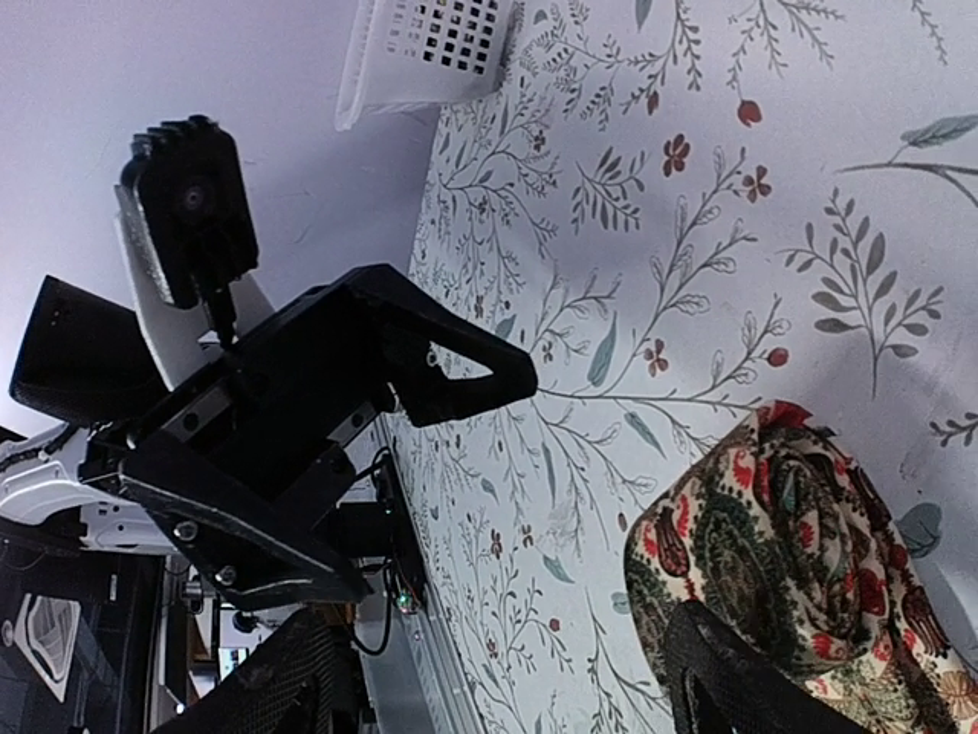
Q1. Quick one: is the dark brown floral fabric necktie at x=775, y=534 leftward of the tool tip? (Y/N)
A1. N.

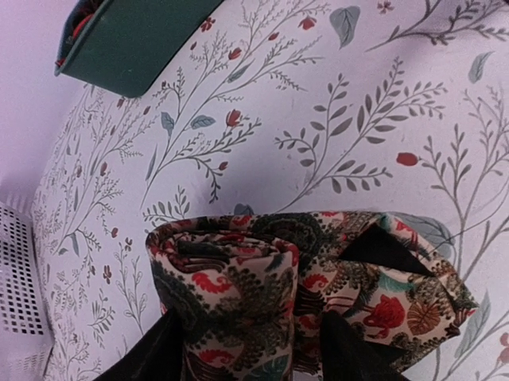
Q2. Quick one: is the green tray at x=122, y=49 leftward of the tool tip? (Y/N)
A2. Y.

